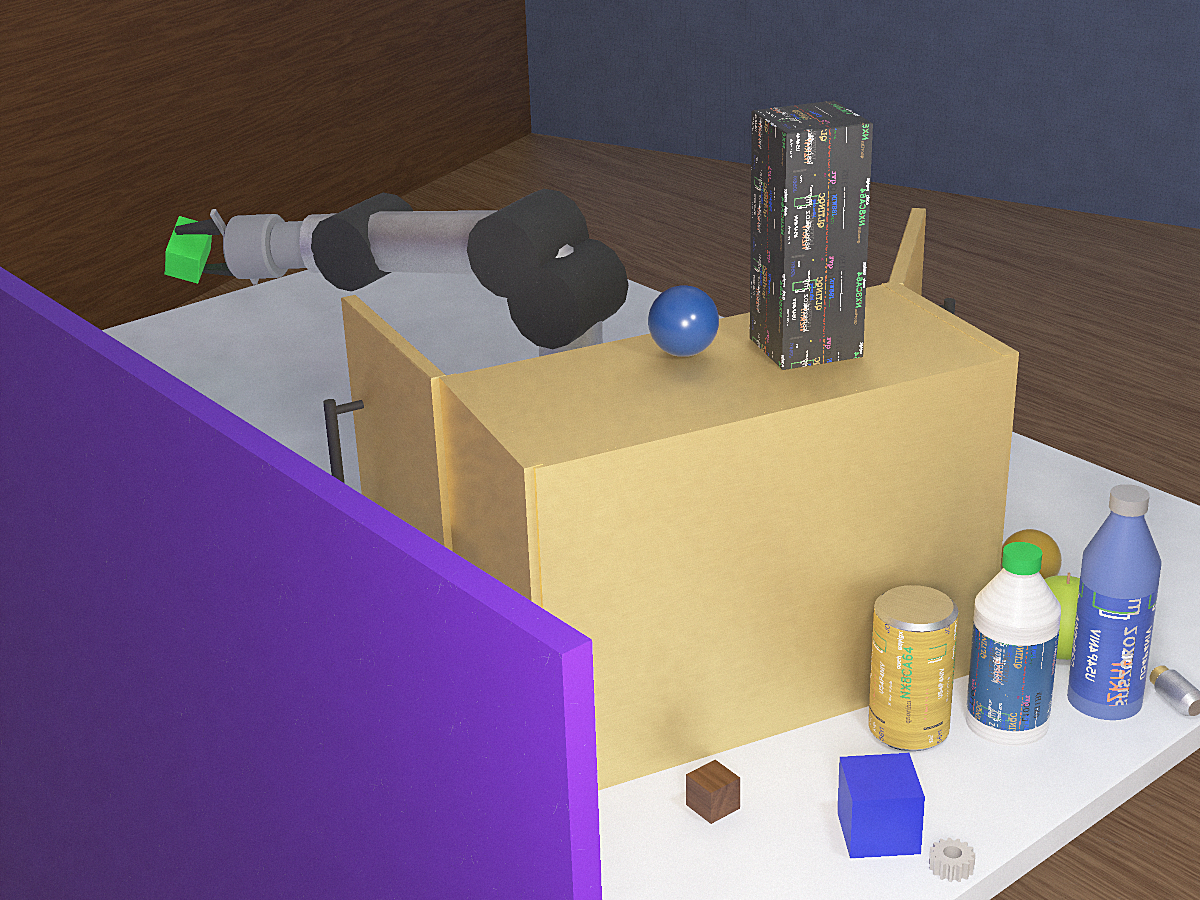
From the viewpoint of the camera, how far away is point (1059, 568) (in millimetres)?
1591

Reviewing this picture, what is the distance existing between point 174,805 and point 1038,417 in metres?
2.62

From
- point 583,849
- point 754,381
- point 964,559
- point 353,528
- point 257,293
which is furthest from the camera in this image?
point 257,293

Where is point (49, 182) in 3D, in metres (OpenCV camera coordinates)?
(-1.261, -0.613, 3.946)

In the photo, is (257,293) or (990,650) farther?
(257,293)

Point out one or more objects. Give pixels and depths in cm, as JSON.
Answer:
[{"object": "block", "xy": [880, 805], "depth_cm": 126.2}]

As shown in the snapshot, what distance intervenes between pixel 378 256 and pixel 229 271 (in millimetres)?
243

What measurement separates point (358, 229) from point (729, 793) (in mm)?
882

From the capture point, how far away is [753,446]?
129.0 centimetres

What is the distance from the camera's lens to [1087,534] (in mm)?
1699

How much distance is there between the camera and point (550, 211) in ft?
5.81

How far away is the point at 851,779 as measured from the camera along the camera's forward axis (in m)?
1.28

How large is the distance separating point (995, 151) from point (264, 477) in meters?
4.12

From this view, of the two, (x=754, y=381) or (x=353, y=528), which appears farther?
(x=754, y=381)

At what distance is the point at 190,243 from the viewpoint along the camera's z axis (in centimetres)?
204.7

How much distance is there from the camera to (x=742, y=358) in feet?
4.51

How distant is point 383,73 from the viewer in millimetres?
4927

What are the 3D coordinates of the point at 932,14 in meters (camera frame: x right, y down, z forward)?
(0.928, -1.216, 4.811)
